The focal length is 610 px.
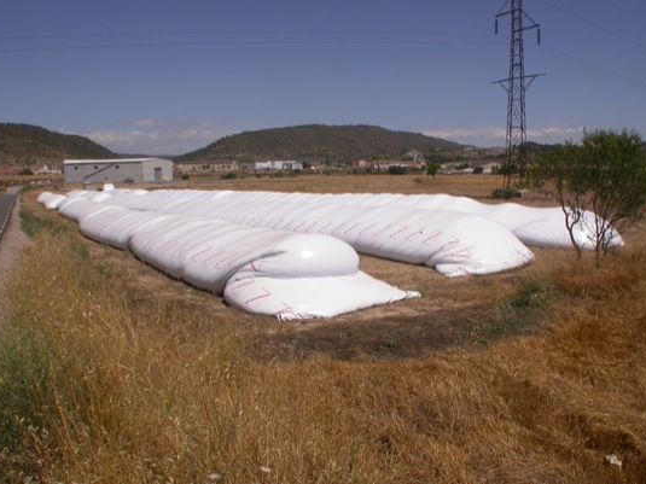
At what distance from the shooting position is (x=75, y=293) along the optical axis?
666 cm

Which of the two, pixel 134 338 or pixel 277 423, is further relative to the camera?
pixel 134 338

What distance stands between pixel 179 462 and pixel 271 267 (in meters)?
7.71

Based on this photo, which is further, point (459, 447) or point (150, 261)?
point (150, 261)

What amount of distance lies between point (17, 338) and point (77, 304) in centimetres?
146

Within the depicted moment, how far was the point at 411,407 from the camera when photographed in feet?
16.9

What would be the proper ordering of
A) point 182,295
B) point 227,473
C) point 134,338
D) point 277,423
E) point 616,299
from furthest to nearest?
point 182,295 > point 616,299 > point 134,338 > point 277,423 > point 227,473

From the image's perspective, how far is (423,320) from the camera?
9357 mm

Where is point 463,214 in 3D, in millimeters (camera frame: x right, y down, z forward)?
(3688, -731, 16131)

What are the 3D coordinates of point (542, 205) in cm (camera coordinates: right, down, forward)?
(1238, -204, 3448)

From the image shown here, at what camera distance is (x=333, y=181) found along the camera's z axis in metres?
75.0

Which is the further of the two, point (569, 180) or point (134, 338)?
point (569, 180)

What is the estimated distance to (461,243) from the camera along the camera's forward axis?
14509 millimetres

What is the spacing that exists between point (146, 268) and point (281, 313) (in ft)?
22.4

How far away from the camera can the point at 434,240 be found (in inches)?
590

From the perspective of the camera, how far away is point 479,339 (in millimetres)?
7682

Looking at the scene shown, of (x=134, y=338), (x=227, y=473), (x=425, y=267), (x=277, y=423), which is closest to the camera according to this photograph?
(x=227, y=473)

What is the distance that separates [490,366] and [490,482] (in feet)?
7.26

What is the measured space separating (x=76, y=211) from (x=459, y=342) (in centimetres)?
2822

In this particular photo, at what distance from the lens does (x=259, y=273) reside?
11032mm

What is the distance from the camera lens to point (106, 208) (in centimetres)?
2646

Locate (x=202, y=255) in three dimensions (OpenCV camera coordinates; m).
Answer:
(-2.55, 0.28, 12.96)

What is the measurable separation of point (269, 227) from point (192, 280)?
25.7ft
